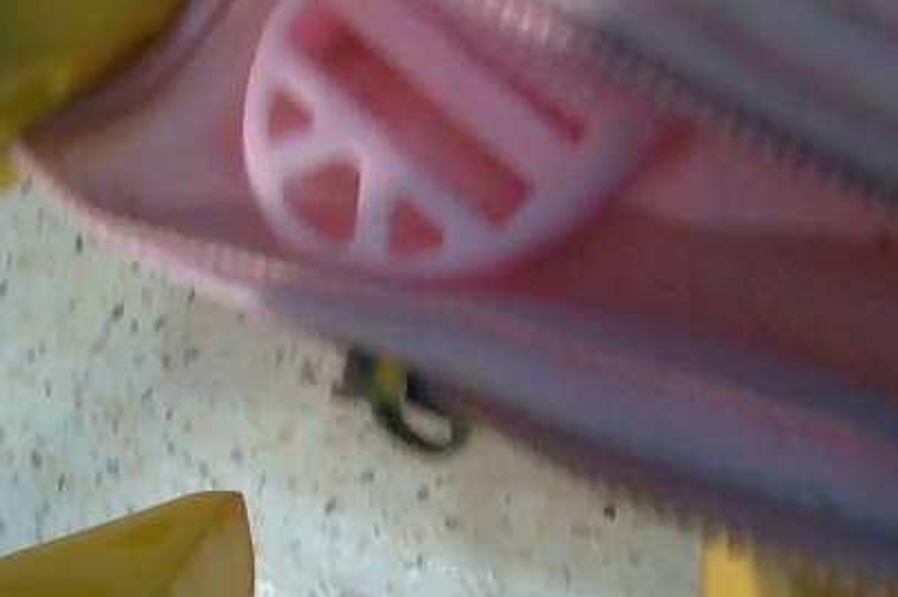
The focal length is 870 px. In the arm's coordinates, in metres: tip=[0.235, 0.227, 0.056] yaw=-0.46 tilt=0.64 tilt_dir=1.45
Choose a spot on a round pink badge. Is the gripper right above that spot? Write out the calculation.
Round pink badge: at (416, 131)
Spot straight below the gripper: (544, 474)
Offset right in the picture ≈ 0.004 m
Offset up in the picture ≈ 0.037 m
Picture right, in the arm's axes = (cos(yaw), sin(yaw)) = (cos(-0.46), sin(-0.46)) = (0.896, -0.444)
Picture up, in the arm's axes = (-sin(yaw), cos(yaw)) = (0.444, 0.896)
Move = offset right × picture right + offset up × picture up = 0.004 × (0.896, -0.444) + 0.037 × (0.444, 0.896) = (0.020, 0.031) m
Target = tip + move = (0.235, 0.227) + (0.020, 0.031) = (0.255, 0.258) m
Length of the move = √(0.020² + 0.031²) = 0.037 m
Lined up (within 0.02 m)? 0.037 ≥ 0.02, so no
